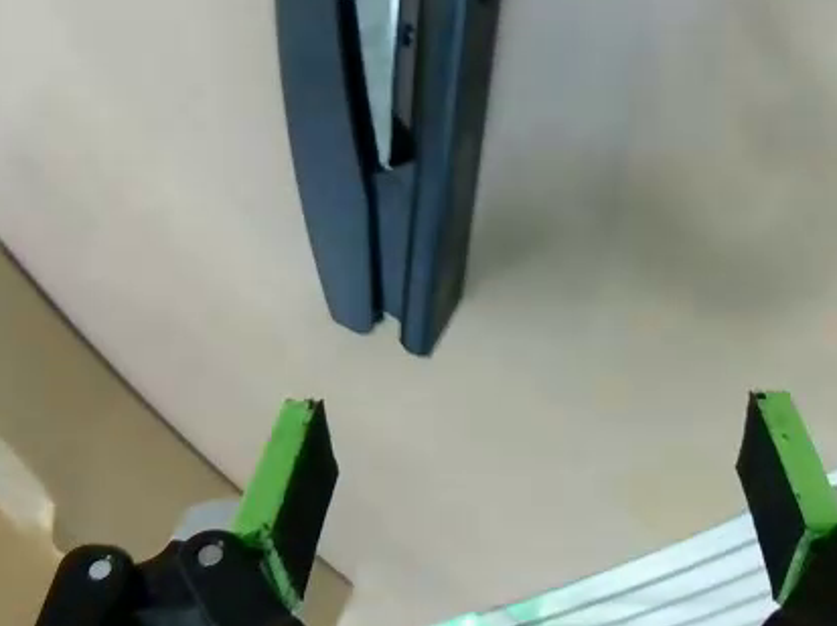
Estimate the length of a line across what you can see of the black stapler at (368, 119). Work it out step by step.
True size ≈ 5.2 cm
Endpoints: (286, 110), (483, 132)
Size in pixels = √((483 − 286)² + (132 − 110)²) = 198 px
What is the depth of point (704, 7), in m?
0.179
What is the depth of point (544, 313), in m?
0.228
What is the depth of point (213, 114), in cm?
22.0
